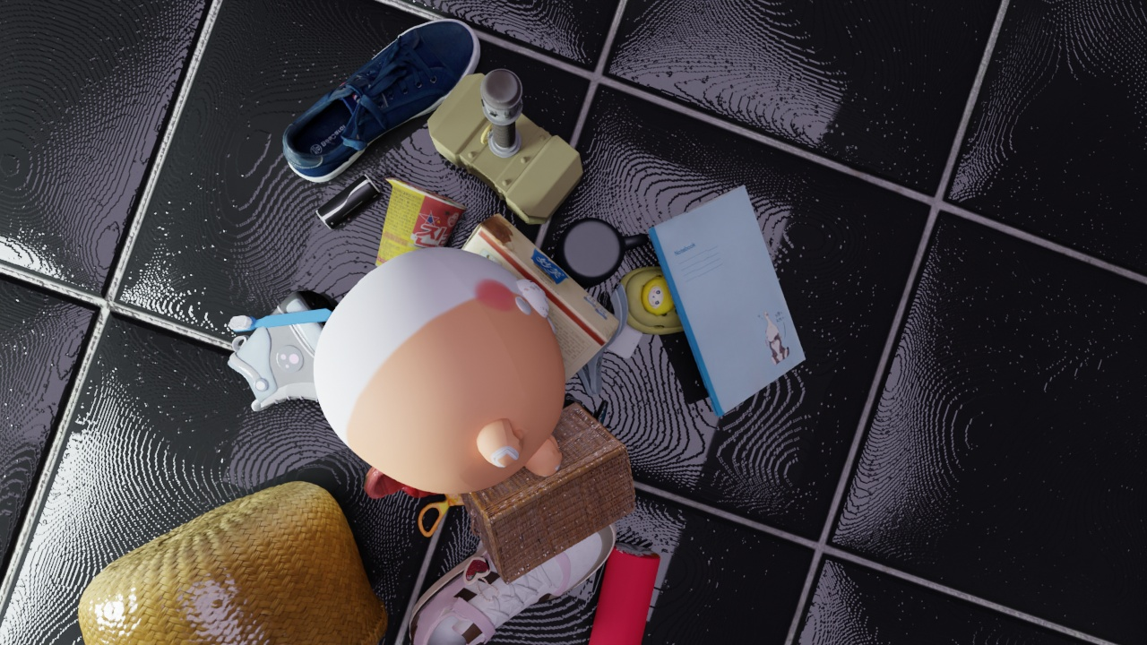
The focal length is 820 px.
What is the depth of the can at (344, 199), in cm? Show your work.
Opposite edges: (322, 221), (374, 182)
Real size across the view ≈ 8.5 cm
Size in the image = sqrt((374 - 322)^2 + (221 - 182)^2) = 65 px
Depth = focal length * real size / size in the image = 820 * 8.5 / 65 = 107.2 cm
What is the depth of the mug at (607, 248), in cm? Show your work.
Opposite edges: (584, 287), (641, 234)
Real size across the view ≈ 10.0 cm
Size in the image = sqrt((641 - 584)^2 + (287 - 234)^2) = 78 px
Depth = focal length * real size / size in the image = 820 * 10.0 / 78 = 105.1 cm
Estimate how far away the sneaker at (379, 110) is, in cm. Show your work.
Opposite edges: (293, 172), (471, 28)
Real size across the view ≈ 28.6 cm
Size in the image = sqrt((471 - 293)^2 + (172 - 28)^2) = 229 px
Depth = focal length * real size / size in the image = 820 * 28.6 / 229 = 102.4 cm
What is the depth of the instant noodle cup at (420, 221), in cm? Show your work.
Opposite edges: (386, 210), (464, 210)
Real size across the view ≈ 10.0 cm
Size in the image = 464 - 386 = 78 px
Depth = focal length * real size / size in the image = 820 * 10.0 / 78 = 105.1 cm
